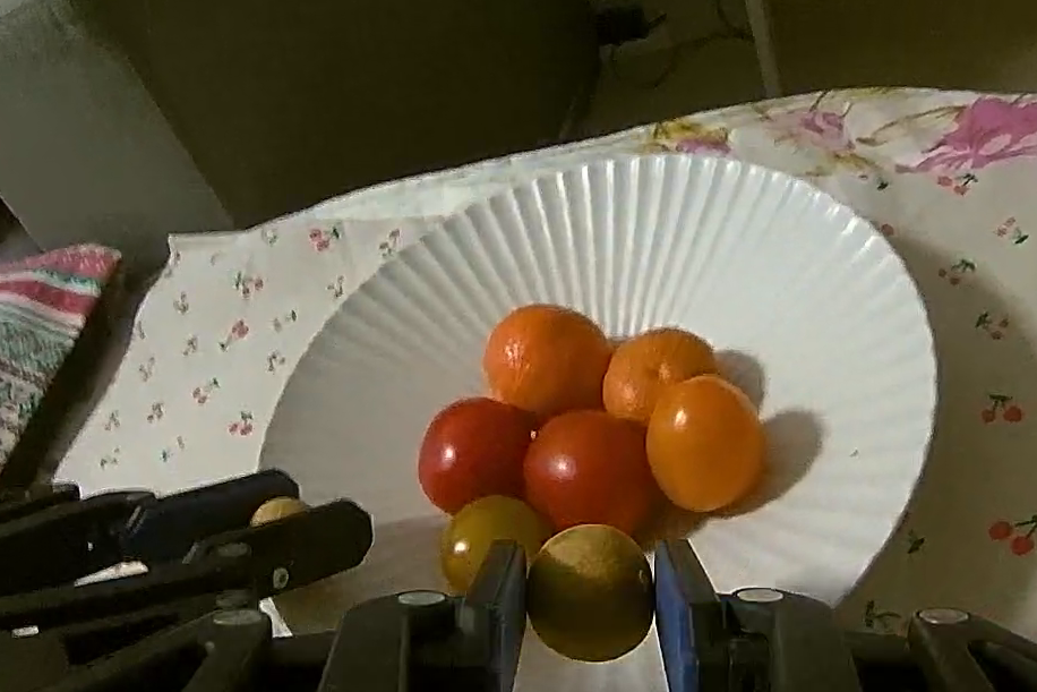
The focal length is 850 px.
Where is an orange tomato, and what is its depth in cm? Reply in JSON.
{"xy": [704, 436], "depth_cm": 21.6}
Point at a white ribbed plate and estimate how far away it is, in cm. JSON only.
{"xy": [748, 257], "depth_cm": 27.8}
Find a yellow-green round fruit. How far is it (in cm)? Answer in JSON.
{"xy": [591, 574], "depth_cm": 13.1}
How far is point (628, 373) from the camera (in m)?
0.250
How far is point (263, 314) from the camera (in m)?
0.399
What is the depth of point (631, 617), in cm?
13.1
